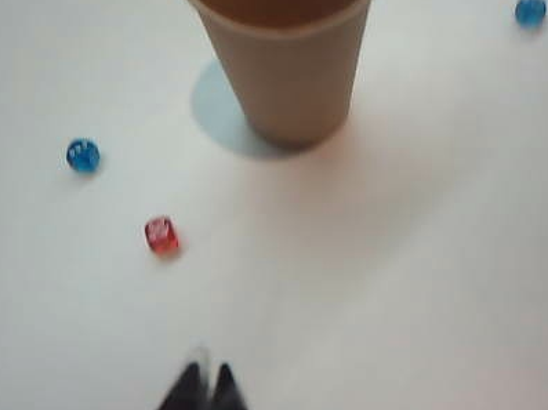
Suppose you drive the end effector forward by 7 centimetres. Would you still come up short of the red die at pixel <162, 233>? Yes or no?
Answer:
Yes.
